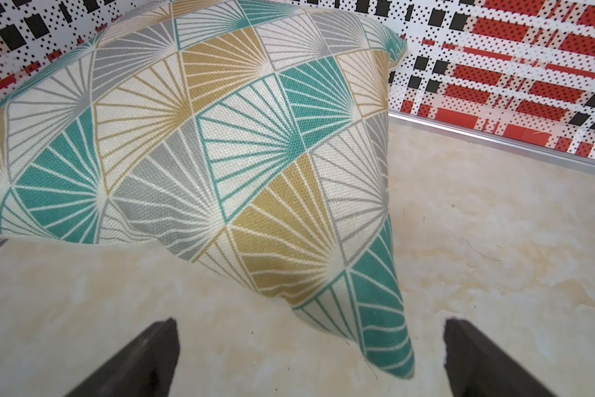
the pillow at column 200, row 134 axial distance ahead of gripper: 4.8 inches
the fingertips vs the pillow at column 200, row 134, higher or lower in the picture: lower
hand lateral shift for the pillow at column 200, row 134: 2.9 inches left
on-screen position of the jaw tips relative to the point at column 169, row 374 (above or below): above
